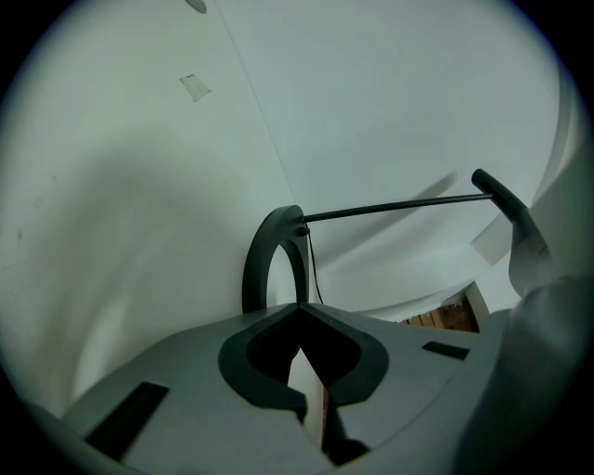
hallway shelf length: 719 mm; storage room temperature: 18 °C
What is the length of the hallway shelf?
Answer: 719 mm
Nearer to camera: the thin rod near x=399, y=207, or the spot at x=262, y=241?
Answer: the spot at x=262, y=241
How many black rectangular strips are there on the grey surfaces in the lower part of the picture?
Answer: There are two black strips.
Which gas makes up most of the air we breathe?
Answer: Nitrogen
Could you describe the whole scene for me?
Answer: The view is through a round, wide-angle lens with dark corners, looking past grey gripper parts with black pieces at the centre. Behind them are plain whitish surfaces with soft shadows and a small pale patch at the upper left. A bit of something brown, possibly wooden, shows at the lower right.
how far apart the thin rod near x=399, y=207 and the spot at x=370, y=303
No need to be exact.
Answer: 0.33 meters
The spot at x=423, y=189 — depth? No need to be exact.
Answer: 0.24 meters
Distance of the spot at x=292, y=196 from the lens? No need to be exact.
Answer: 0.27 meters
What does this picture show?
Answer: It shows a wide-angle view over a grey and black gripper, with a thin dark rod and a curved black loop in front of pale walls.
